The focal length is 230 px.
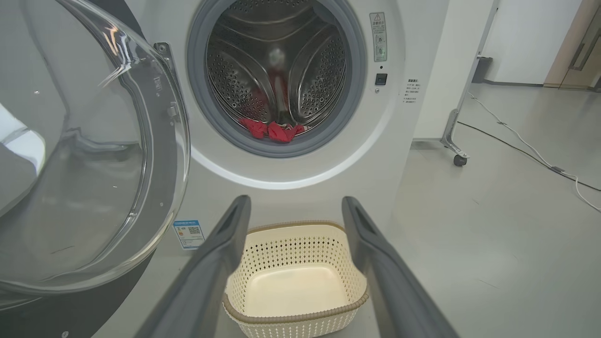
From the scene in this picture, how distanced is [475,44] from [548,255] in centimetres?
80.1

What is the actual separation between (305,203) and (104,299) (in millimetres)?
382

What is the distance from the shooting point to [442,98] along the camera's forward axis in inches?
40.39

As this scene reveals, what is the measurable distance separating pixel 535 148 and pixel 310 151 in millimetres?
1491

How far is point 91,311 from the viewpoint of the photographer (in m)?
0.234

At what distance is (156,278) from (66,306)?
38.7 centimetres

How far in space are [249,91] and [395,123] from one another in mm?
488

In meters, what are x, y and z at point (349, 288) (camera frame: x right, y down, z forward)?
(0.106, 0.259, 0.486)

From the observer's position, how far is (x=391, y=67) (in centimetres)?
41.3

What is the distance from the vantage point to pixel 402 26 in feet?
1.198

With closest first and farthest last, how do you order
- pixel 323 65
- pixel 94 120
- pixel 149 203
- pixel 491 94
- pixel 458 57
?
pixel 94 120, pixel 149 203, pixel 323 65, pixel 458 57, pixel 491 94

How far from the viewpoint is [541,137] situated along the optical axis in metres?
1.358

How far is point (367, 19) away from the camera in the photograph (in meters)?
0.369

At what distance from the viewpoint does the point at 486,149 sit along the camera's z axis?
1183 millimetres

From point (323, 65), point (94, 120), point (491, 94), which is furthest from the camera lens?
point (491, 94)

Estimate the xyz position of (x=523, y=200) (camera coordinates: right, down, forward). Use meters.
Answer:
(0.843, 0.126, 0.832)

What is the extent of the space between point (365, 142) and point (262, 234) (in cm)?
30.4

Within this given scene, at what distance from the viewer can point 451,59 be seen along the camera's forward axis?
926 millimetres

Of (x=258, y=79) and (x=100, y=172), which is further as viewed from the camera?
(x=258, y=79)

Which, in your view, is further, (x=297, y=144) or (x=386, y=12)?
(x=297, y=144)

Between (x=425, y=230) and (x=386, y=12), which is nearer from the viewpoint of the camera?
(x=386, y=12)

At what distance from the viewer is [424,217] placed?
29.79 inches

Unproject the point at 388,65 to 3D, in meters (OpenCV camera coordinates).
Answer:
(0.161, -0.184, 0.410)
